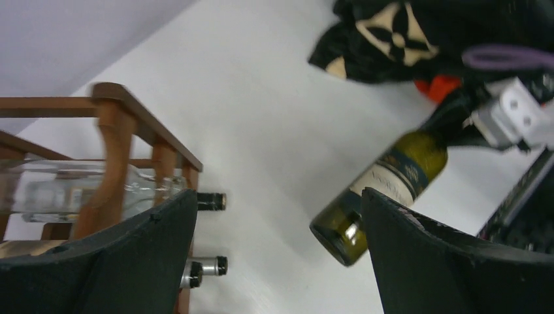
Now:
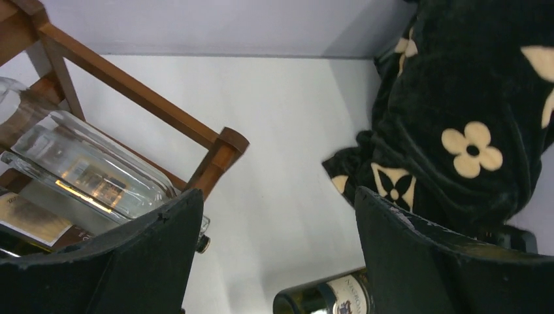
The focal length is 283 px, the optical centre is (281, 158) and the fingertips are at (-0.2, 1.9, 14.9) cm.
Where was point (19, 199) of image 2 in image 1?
[9, 242]
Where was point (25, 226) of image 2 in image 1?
[22, 252]
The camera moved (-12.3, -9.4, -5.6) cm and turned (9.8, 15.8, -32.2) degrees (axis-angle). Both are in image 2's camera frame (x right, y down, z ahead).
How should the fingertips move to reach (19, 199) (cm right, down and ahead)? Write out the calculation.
Match in image 1: (9, 242)
Lens distortion: small
Corrected for the turn = (9, 242) rotated by (-9.8, -15.8, 32.2) degrees = (-233, 77)
Disparity in x = -233 - 19 = -252 px
Pixels from centre = -233 - 281 = -514 px
Depth = (focal length · move right - pixels from centre · move ahead) / disparity = (283 · (-12.3) - (-514) · (-5.6)) / (-252) = (-3480.9 - 2878.4) / (-252) = -6359.3 / (-252) = 25.2 cm
Right of the camera ≈ -23.7 cm
Down from the camera ≈ 3.8 cm
Offset = (right, down, depth) - fingertips = (-23.7, 3.8, 25.2) - (-0.2, 1.9, 14.9) = (-23.5, 1.9, 10.3) cm
Between the fingers? no
